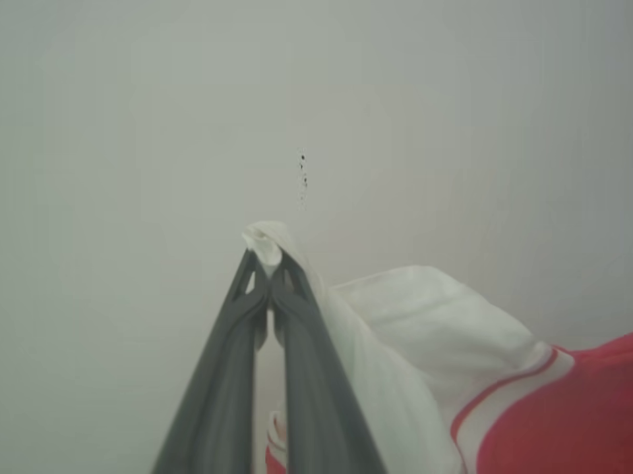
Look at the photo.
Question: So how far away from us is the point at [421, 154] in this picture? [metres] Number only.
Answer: 0.428

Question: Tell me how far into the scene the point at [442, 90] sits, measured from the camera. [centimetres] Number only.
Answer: 42.4

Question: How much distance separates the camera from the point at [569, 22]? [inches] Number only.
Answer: 17.6

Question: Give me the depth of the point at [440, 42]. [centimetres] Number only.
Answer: 41.5

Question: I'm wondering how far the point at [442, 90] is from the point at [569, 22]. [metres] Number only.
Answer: 0.213

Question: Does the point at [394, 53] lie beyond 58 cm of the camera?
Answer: no

